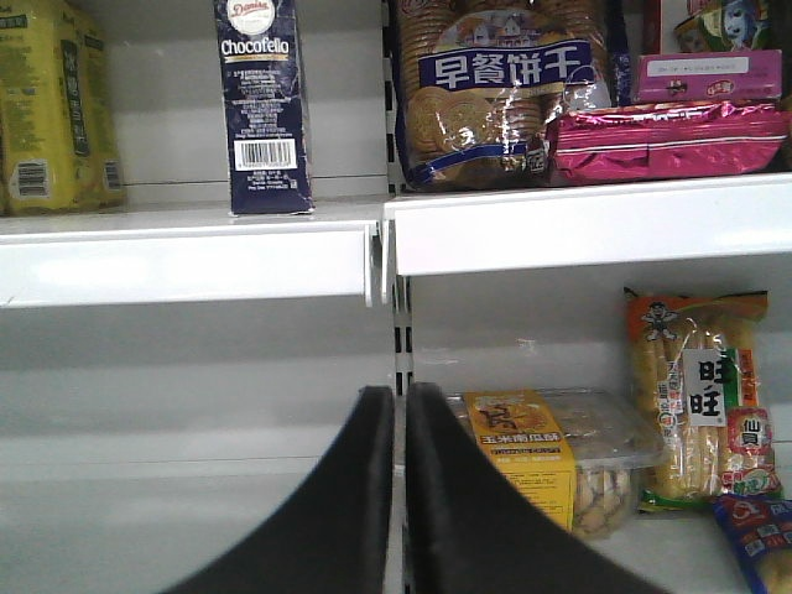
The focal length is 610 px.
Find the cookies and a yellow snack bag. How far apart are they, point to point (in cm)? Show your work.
Cookies: at (262, 107), depth ~ 31.7 cm
Yellow snack bag: at (701, 397), depth ~ 56.3 cm
Gap in the image plane ~ 40.0 cm
Depth gap = 56.3 - 31.7 = 24.6 cm
Straight-line distance = sqrt(gap in the image plane**2 + depth gap**2) = sqrt(40.0**2 + 24.6**2) = 47.0 cm
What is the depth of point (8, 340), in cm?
65.7
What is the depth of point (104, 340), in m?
0.653
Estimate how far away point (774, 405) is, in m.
0.632
